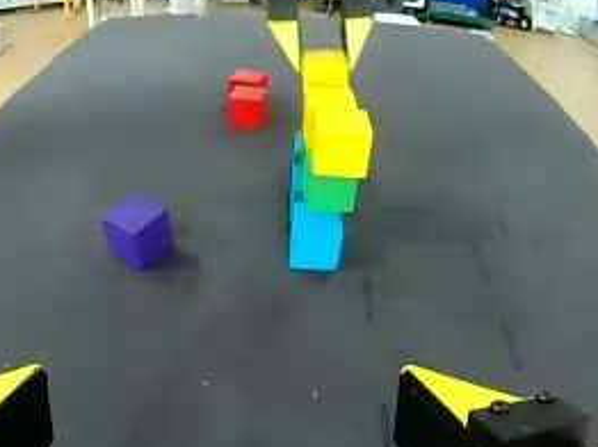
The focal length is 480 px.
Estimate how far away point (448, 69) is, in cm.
58.8
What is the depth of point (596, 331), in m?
0.237
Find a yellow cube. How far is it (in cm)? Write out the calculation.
Pixel: (341, 153)
Edge pixels: (338, 175), (343, 107)
Size in the image = √((343 − 338)² + (175 − 107)²) = 68 px
Physical size ≈ 3.9 cm
Distance = focal length × physical size / size in the image = 480 × 3.9 / 68 = 27.5 cm
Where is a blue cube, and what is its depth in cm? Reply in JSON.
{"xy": [313, 249], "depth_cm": 28.7}
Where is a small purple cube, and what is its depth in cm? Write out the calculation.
Pixel: (138, 226)
Edge pixels: (115, 205), (164, 254)
Size in the image = √((164 − 115)² + (254 − 205)²) = 69 px
Physical size ≈ 4.3 cm
Distance = focal length × physical size / size in the image = 480 × 4.3 / 69 = 29.9 cm
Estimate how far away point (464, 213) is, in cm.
33.7
